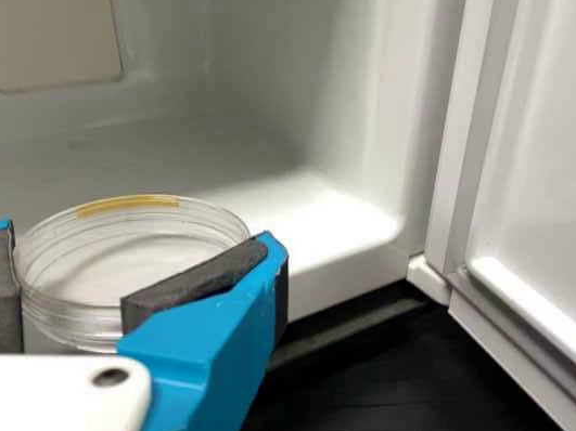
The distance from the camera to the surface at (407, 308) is twelve inches.
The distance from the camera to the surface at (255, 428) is ten inches.
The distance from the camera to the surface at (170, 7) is sixteen inches.
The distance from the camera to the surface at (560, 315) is eight inches.
